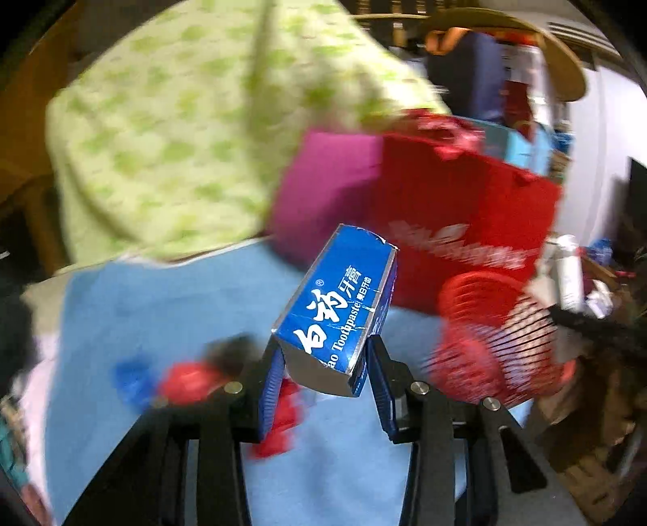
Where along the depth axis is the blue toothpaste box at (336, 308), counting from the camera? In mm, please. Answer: Maybe 123mm.
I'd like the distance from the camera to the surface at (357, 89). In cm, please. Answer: 54.3cm, roughly.
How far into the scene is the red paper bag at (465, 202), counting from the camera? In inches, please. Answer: About 11.8in.
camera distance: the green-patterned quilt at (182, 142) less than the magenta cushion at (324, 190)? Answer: nope
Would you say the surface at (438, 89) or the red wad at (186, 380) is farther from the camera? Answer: The surface at (438, 89) is further.
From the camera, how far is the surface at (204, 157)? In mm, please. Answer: The surface at (204, 157) sits about 785mm away.
